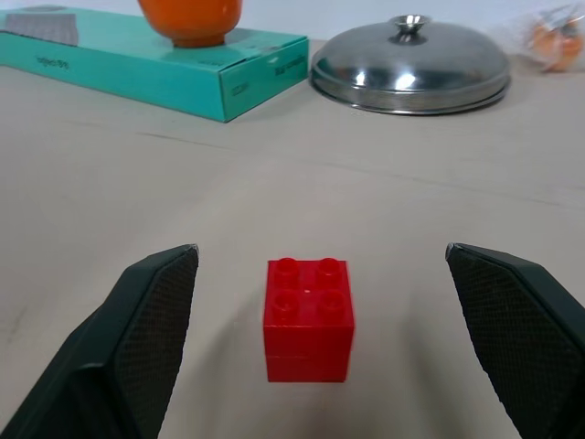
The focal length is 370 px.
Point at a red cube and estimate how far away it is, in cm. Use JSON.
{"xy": [309, 318], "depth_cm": 11.1}
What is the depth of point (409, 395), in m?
0.119
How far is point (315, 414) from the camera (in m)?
0.119
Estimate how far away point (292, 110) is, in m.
0.321
